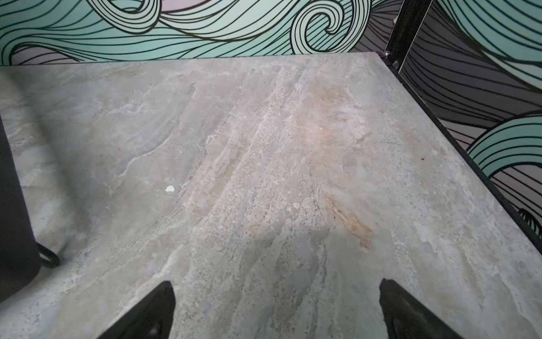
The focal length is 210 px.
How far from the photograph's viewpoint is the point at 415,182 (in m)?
0.206

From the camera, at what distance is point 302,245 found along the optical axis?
0.559 ft

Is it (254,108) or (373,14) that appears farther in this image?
(373,14)

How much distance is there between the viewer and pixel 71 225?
0.180m

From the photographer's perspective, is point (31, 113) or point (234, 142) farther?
point (31, 113)

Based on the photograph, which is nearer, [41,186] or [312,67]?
[41,186]

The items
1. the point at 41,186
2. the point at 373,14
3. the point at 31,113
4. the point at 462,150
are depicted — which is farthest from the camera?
the point at 373,14

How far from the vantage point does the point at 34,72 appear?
0.334 m

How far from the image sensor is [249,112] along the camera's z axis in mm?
275

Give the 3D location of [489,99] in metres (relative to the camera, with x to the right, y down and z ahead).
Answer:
(0.280, -0.084, 0.260)

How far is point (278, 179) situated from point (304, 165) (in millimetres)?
33

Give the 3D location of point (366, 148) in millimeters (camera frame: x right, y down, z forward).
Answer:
(109, -22, 235)

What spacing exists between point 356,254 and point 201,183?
0.152 meters

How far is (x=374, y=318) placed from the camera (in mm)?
78

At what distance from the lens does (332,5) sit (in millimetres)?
364

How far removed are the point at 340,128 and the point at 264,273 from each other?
179 millimetres

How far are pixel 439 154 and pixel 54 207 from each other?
386 mm

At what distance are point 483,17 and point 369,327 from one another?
0.382 m

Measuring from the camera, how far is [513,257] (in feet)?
0.532

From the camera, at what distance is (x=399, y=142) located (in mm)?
241

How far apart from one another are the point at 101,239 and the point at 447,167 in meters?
0.335

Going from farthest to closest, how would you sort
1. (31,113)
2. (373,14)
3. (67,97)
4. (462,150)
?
(373,14) → (67,97) → (31,113) → (462,150)

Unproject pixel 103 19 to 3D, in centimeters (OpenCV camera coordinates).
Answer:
(-27.4, -23.0, 35.3)
